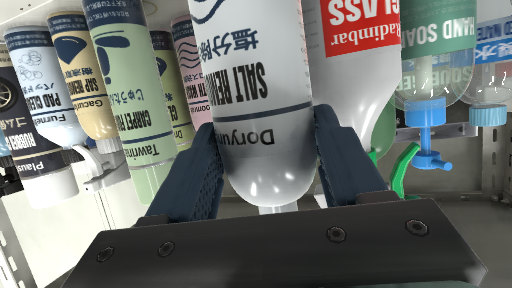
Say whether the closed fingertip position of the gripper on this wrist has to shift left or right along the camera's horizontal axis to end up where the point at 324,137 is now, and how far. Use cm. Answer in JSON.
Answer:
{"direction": "right", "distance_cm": 2.4}

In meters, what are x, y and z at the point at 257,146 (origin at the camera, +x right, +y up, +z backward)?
(0.001, -0.001, -0.120)

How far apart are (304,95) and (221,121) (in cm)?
4.4

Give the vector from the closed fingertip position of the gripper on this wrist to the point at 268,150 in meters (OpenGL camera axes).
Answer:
(-0.001, -0.010, 0.034)

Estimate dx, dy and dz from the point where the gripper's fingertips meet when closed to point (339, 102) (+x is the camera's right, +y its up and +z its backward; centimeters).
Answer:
(5.4, 2.3, -2.4)

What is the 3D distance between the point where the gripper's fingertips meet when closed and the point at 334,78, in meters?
0.066

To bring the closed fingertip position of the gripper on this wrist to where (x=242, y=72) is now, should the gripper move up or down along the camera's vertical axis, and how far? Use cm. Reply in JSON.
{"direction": "up", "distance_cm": 2.6}

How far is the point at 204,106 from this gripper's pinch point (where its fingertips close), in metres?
0.225

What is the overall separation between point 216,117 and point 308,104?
49mm

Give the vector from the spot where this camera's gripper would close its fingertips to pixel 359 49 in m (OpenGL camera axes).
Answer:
(0.063, 0.057, -0.012)

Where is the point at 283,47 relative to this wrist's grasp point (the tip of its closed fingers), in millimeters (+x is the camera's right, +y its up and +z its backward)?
(6, 38, 40)

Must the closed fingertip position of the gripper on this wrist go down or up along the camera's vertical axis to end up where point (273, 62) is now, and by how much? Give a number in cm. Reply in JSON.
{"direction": "up", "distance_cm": 3.1}

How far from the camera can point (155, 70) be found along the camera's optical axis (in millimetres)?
269

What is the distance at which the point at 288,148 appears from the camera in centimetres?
12.1

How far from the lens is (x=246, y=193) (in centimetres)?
13.4

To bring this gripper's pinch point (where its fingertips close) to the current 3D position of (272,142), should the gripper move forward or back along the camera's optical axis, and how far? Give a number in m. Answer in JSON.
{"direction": "back", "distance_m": 0.034}

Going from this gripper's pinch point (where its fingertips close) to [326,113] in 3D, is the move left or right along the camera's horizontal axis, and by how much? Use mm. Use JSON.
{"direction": "right", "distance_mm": 30}

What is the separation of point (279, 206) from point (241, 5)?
0.106m

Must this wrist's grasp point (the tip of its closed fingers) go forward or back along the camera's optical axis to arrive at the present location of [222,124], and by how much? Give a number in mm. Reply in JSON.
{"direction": "back", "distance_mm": 27}

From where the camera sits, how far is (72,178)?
37.9 centimetres
